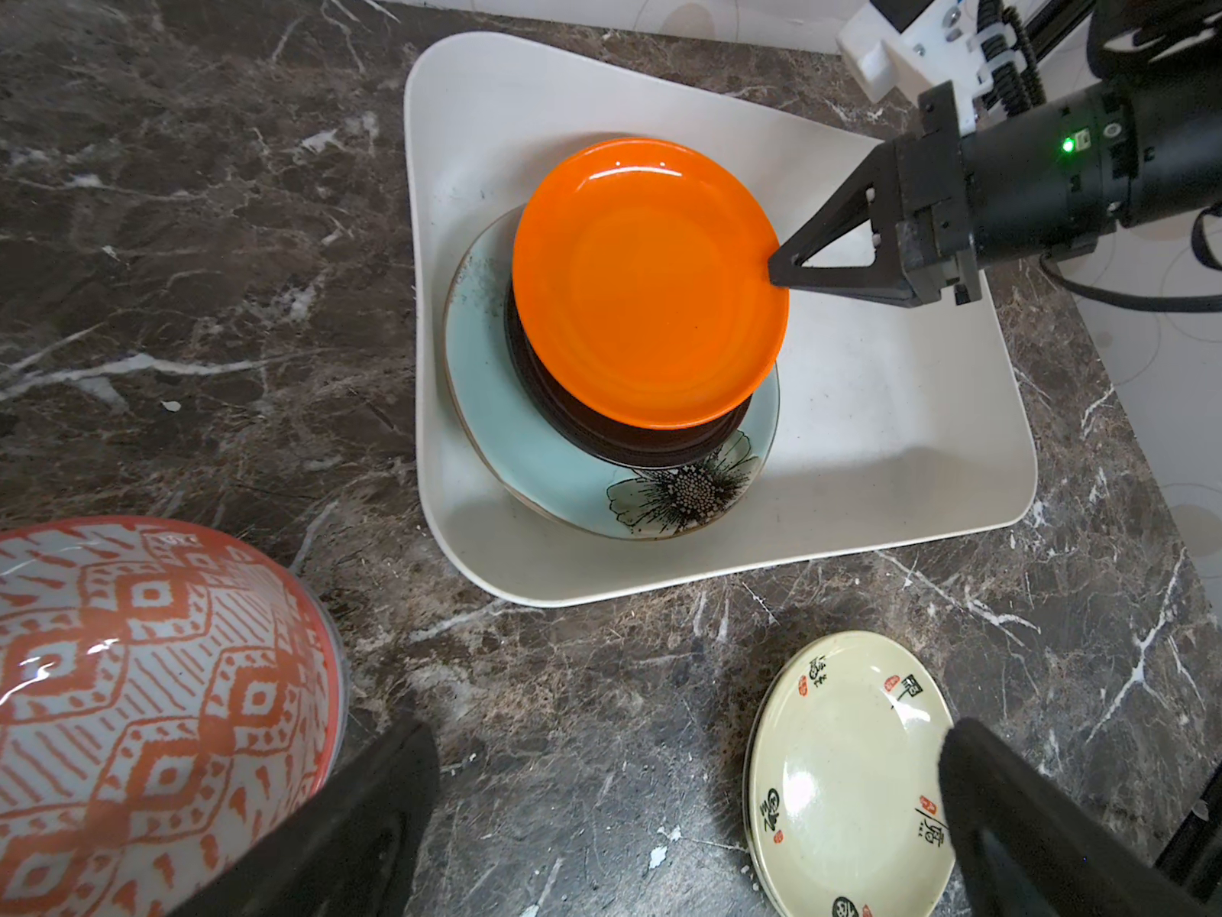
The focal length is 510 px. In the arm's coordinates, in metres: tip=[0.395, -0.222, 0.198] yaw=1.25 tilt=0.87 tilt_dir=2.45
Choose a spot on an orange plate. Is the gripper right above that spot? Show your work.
Orange plate: at (655, 313)
Spot straight below the gripper: (534, 687)
Error right in the image ≈ 0.043 m
Error up in the image ≈ 0.183 m
Image right, in the arm's axes = (cos(yaw), sin(yaw)) = (cos(1.25), sin(1.25)) = (0.315, 0.949)
Image up, in the arm's axes = (-sin(yaw), cos(yaw)) = (-0.949, 0.315)
Move = error right · image right + error up · image up = 0.043 · (0.315, 0.949) + 0.183 · (-0.949, 0.315) = (-0.160, 0.098) m
Target = tip + move = (0.395, -0.222) + (-0.160, 0.098) = (0.235, -0.124) m
Distance to move = √((-0.160)² + 0.098²) = 0.188 m
Lined up (within 0.02 m)? 0.188 ≥ 0.02, so no
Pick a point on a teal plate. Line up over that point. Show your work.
Teal plate: at (614, 501)
Spot straight below the gripper: (534, 687)
Error right in the image ≈ 0.031 m
Error up in the image ≈ 0.087 m
Image right, in the arm's axes = (cos(yaw), sin(yaw)) = (cos(1.25), sin(1.25)) = (0.315, 0.949)
Image up, in the arm's axes = (-sin(yaw), cos(yaw)) = (-0.949, 0.315)
Move = error right · image right + error up · image up = 0.031 · (0.315, 0.949) + 0.087 · (-0.949, 0.315) = (-0.073, 0.057) m
Target = tip + move = (0.395, -0.222) + (-0.073, 0.057) = (0.322, -0.165) m
Distance to move = √((-0.073)² + 0.057²) = 0.093 m
Lined up already (within 0.02 m)? 0.093 ≥ 0.02, so no
